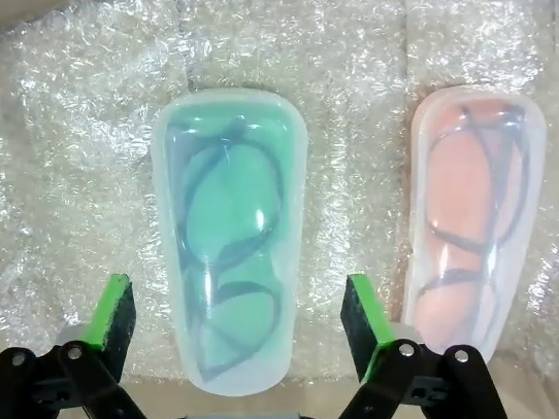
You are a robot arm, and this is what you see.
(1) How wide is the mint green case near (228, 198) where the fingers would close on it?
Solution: Approx. 67 millimeters
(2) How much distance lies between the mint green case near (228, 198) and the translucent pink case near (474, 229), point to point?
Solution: Approx. 112 millimeters
